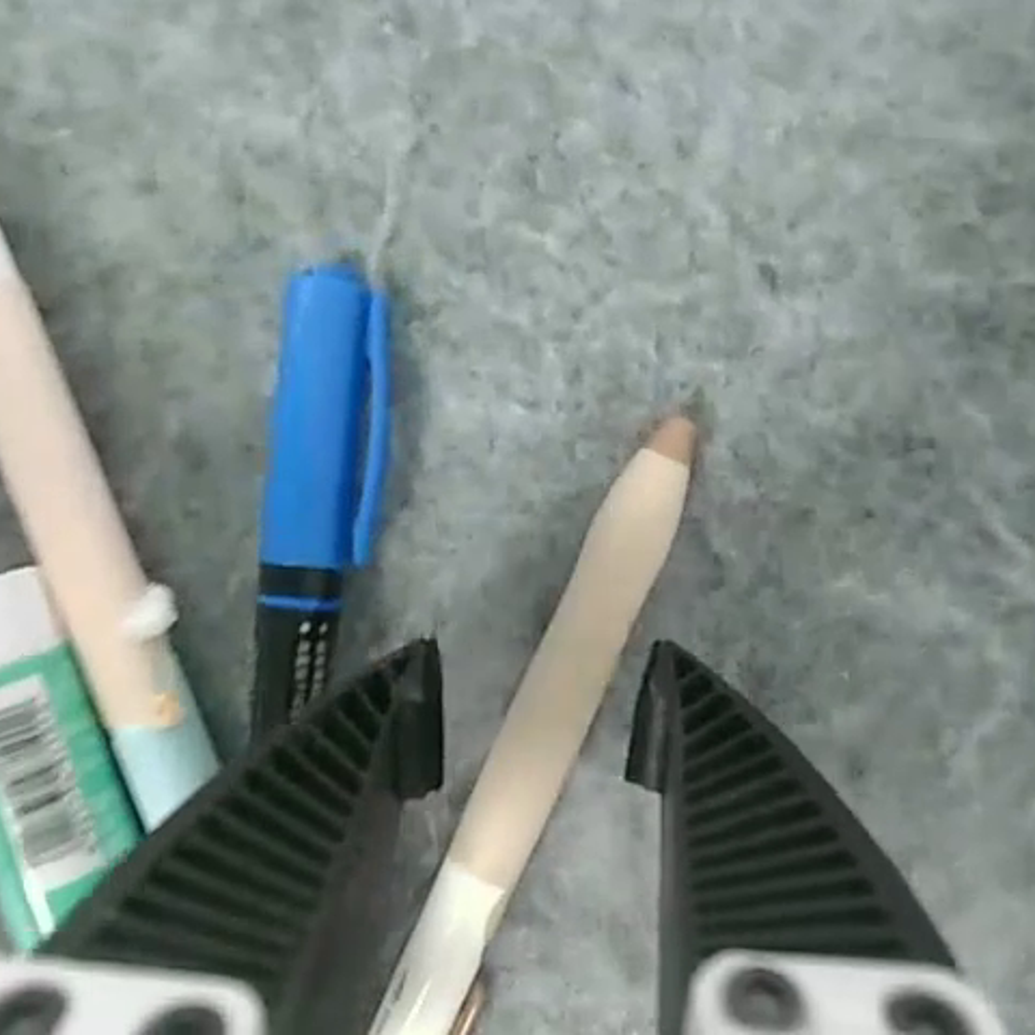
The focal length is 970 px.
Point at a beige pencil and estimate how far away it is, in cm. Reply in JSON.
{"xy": [572, 626], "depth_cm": 13.9}
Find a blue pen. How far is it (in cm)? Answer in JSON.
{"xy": [326, 462], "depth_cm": 13.6}
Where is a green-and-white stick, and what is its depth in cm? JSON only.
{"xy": [3, 736], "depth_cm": 13.4}
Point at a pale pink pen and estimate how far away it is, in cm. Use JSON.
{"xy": [35, 430], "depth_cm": 14.0}
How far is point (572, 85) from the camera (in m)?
0.139
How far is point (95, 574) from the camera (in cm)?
13.9
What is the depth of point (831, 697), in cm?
13.7
